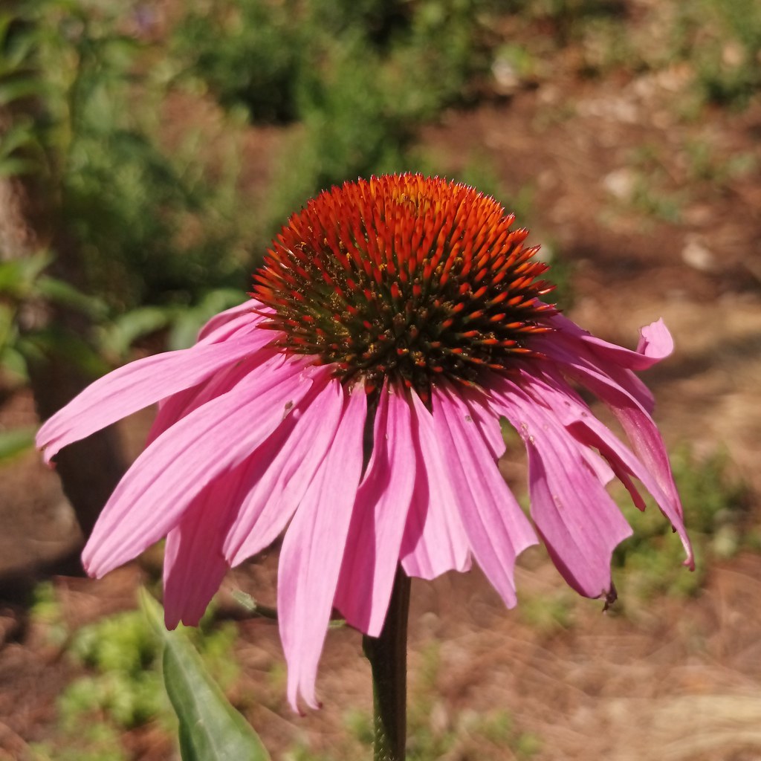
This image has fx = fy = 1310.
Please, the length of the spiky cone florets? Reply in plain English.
40 mm or so.
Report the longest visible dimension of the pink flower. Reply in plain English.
About 79 mm, I think.
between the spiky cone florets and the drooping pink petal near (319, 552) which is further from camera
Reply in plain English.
The spiky cone florets, I'd say.
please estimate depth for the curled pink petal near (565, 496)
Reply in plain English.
The depth is 156 mm.
